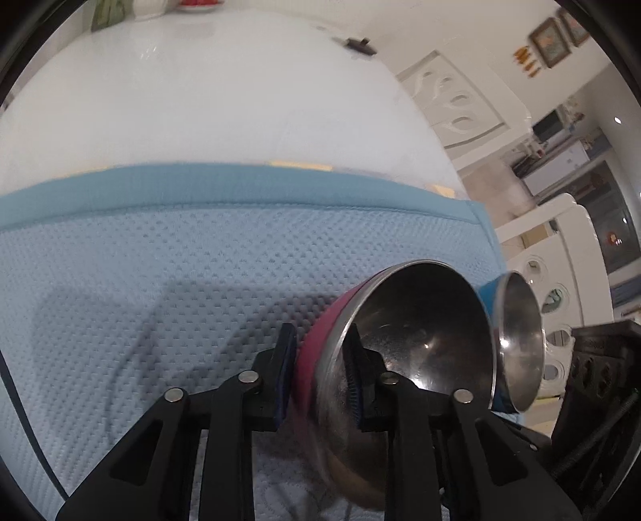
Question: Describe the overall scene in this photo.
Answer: A black two-fingered gripper is closing on the rim of a metal-lined bowl with a pink outside, which rests on its side over a light blue textured mat. A smaller metal-lined container with a blue outside sits beside it, and the mat lies on a glossy white table. White chairs, framed pictures on the wall and another part of the home are visible in the background.

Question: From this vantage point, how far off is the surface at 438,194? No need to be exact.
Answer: That's 253 mm.

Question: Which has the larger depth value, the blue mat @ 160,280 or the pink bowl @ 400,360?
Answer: The pink bowl is the farther one.

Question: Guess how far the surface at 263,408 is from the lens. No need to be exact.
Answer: 68 mm from the camera.

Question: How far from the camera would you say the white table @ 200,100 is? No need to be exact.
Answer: The white table @ 200,100 sits about 178 mm away.

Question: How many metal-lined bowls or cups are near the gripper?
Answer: Two

